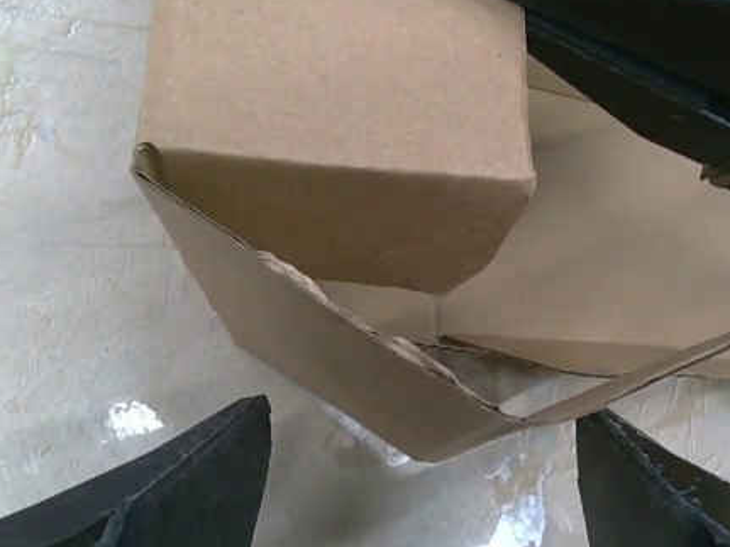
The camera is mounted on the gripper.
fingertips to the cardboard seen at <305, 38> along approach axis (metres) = 0.02
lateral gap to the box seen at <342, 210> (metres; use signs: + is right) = -0.01
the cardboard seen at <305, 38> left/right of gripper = left
